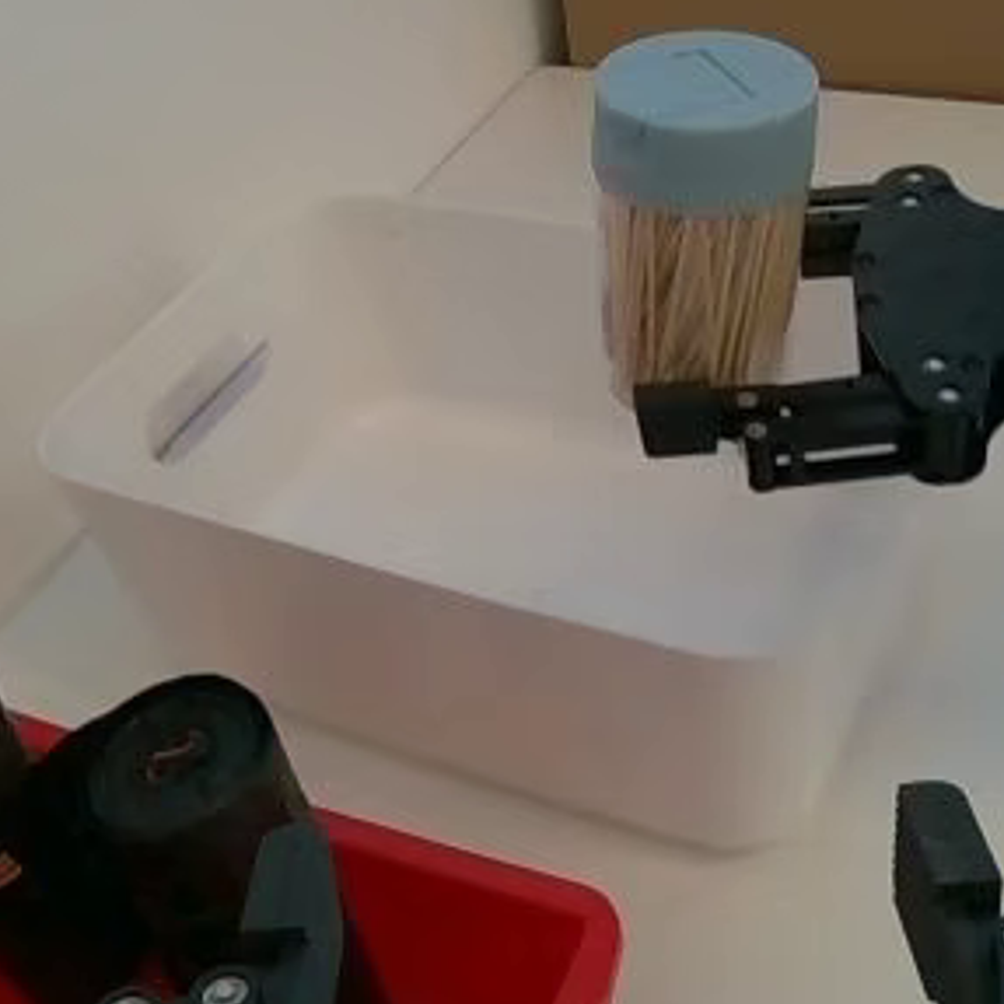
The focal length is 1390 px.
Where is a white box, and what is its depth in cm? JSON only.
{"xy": [379, 502], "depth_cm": 61.6}
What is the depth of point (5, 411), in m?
0.576
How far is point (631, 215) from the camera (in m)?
0.309
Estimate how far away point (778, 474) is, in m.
0.311
